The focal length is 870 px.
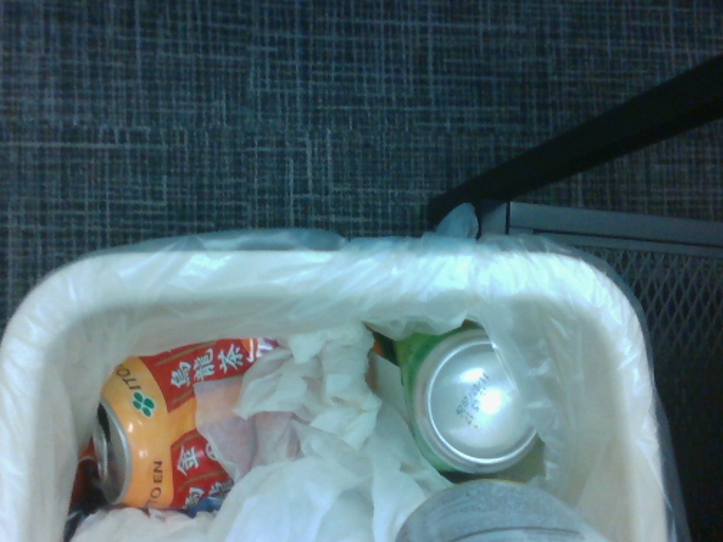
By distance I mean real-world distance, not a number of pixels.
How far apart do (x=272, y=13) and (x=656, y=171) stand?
1.060 feet

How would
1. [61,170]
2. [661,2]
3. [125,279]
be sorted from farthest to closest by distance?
[661,2], [61,170], [125,279]

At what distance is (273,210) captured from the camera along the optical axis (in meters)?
0.627

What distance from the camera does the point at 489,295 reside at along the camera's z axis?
364 millimetres

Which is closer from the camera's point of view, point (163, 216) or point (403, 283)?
point (403, 283)

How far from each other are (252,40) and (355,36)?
7.7cm

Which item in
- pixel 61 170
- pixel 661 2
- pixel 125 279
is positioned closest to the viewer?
pixel 125 279

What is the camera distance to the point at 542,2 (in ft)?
2.242

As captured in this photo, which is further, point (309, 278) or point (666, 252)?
point (666, 252)

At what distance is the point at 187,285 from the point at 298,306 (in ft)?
0.156

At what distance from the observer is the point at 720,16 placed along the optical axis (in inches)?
28.33

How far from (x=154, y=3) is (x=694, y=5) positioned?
425 millimetres

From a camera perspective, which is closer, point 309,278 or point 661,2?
point 309,278

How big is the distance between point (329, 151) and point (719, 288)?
302 millimetres

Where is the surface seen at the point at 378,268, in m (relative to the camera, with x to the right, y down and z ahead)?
(0.007, -0.001, 0.342)

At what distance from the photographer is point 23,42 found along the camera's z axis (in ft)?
1.937

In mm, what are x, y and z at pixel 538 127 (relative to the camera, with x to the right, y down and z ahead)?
(136, -111, 679)

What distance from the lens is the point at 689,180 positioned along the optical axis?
0.708 metres

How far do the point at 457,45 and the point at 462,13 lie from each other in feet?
0.080

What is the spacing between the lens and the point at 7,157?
0.586 meters

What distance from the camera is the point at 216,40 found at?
62.1cm

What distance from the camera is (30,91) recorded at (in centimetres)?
59.0

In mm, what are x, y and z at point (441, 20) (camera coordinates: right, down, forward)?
(61, -189, 664)
